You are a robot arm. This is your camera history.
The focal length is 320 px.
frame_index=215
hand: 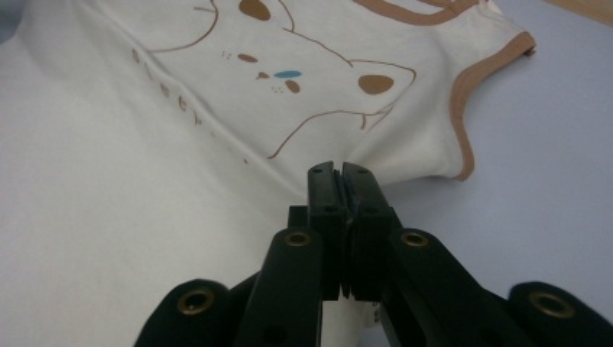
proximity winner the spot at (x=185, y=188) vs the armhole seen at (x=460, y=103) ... spot at (x=185, y=188)
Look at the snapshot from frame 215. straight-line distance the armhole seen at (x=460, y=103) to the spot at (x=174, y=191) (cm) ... 16.9
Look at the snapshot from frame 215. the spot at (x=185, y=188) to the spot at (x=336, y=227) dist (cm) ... 10.7
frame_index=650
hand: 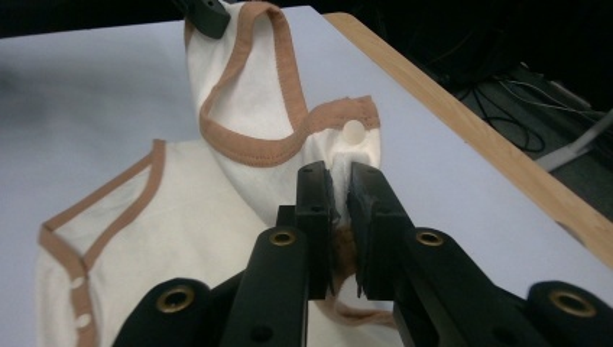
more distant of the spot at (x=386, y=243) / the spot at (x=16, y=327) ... spot at (x=16, y=327)
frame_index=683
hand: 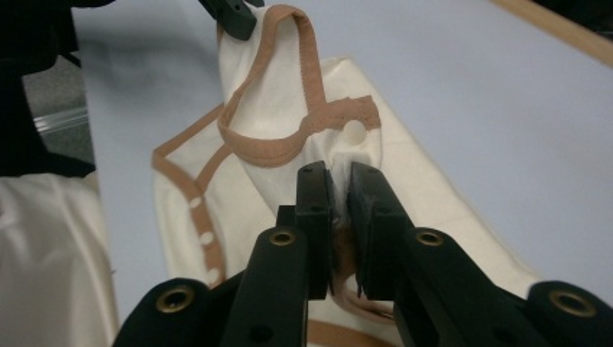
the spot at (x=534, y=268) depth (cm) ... 20.0
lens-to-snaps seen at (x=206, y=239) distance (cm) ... 20.6
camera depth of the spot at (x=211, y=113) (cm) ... 28.1
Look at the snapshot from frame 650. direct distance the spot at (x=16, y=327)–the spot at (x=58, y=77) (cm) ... 29.3
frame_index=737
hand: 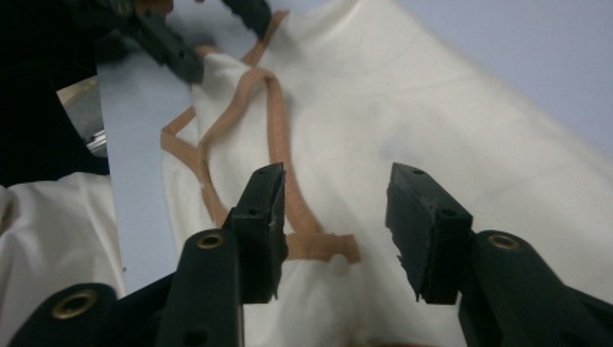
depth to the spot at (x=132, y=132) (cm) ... 23.3
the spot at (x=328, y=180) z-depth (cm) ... 17.3
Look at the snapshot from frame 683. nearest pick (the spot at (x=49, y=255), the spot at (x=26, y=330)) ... spot at (x=26, y=330)
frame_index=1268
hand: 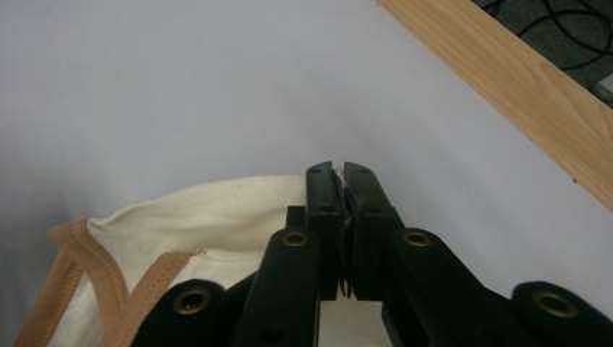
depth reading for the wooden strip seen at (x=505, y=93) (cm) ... 25.7
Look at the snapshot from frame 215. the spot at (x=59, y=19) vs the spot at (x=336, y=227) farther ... spot at (x=59, y=19)
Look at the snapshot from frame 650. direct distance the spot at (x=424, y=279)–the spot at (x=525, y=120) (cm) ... 194.1
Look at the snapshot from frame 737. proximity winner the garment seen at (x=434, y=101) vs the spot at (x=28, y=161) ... garment seen at (x=434, y=101)
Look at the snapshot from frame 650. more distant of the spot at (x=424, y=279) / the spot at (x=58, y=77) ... spot at (x=58, y=77)
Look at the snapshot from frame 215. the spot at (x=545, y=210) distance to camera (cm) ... 15.5
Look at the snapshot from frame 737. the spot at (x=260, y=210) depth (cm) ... 7.6
